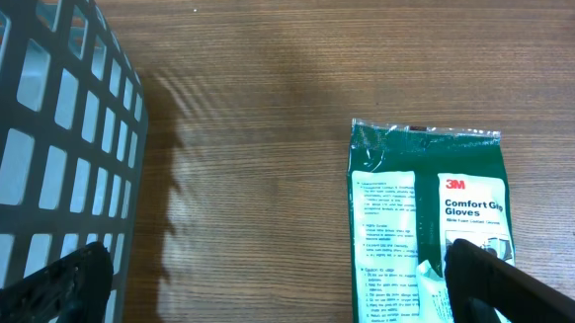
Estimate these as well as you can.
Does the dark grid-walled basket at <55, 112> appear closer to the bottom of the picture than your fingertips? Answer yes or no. No
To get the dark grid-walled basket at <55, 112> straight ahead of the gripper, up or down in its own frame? Up
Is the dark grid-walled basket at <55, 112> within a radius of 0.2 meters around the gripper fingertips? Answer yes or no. Yes
